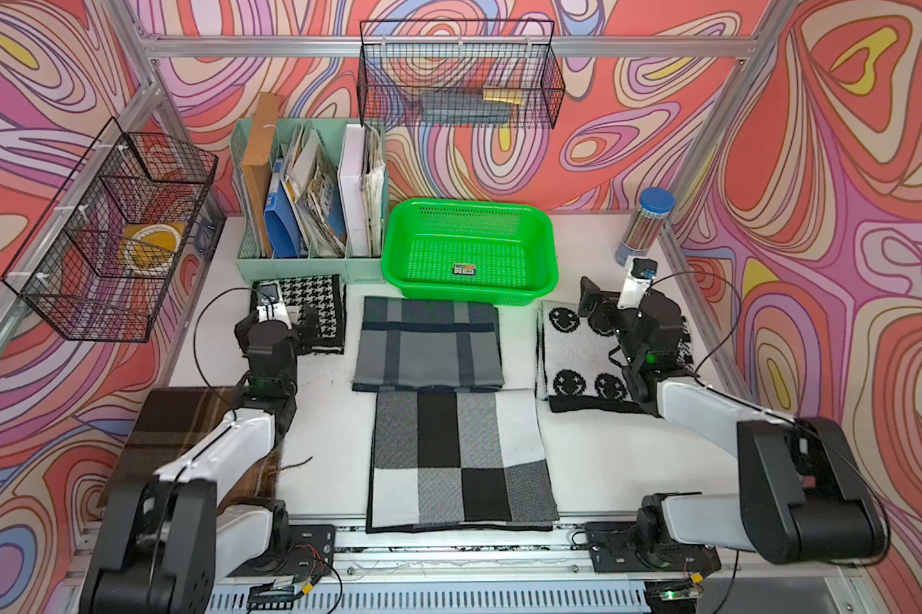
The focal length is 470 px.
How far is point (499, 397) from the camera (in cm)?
88.1
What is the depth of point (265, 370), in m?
0.66
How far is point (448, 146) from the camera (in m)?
1.12
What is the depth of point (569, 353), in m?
0.92
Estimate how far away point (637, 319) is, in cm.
71.2
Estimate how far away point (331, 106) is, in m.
1.04
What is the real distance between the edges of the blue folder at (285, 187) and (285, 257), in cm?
15.9
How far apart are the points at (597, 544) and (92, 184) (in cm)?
98.6
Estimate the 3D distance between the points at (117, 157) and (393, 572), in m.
0.82
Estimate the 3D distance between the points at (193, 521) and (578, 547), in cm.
61.4
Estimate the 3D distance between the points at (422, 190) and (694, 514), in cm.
86.3
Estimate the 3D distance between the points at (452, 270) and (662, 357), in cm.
50.9
